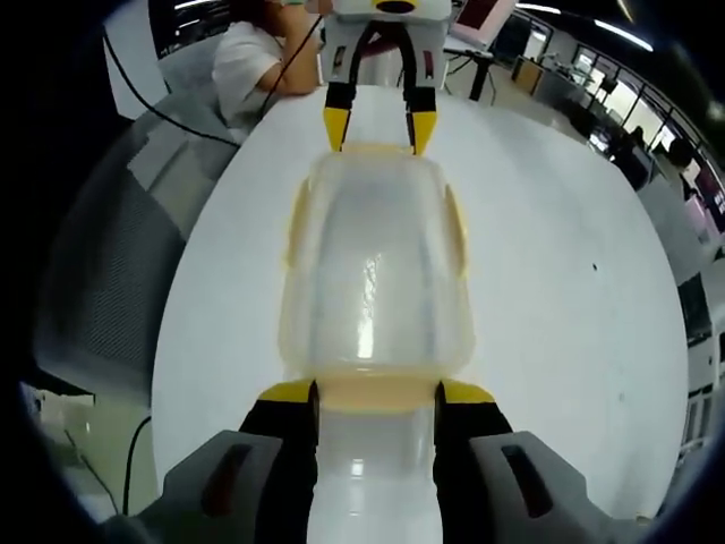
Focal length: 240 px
Q: Straight-line distance, the spot at pixel (x=363, y=206) to the spot at pixel (x=283, y=307)? (in mm) A rough figure will do. Just the number.
A: 124
Q: So how far away from us is the spot at pixel (x=568, y=234) in this picture? (in mm) A rough figure will do. Just the number.
A: 278
Q: Can you measure the spot at pixel (x=321, y=458) to the spot at pixel (x=568, y=234)? (in mm) A rough figure will do. Just the number.
A: 431
Q: Pick the farther one: the spot at pixel (x=283, y=307) or the spot at pixel (x=426, y=128).
A: spot at pixel (x=283, y=307)
Q: What distance separates the spot at pixel (x=548, y=365) from the spot at pixel (x=235, y=265)? (in mm) A rough figure will do. Just the number.
A: 362
